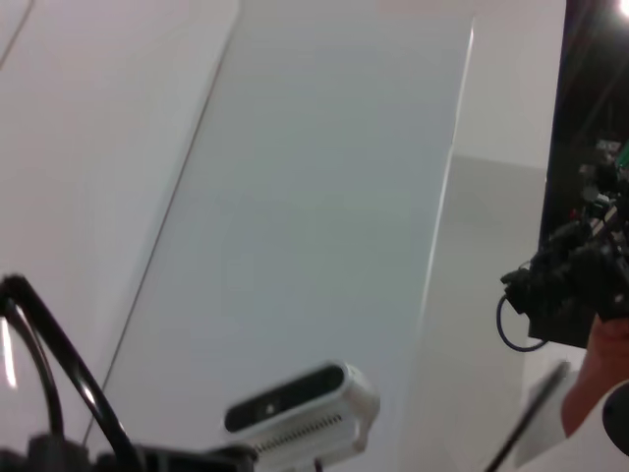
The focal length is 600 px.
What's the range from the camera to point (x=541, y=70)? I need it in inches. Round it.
approx. 65 in
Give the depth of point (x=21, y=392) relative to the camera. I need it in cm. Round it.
approx. 62 cm
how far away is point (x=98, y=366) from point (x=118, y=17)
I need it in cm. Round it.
approx. 41 cm
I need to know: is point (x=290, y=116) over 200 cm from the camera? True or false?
false
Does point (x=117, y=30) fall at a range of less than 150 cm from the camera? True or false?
true
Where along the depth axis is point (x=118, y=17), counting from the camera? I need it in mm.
approx. 643 mm
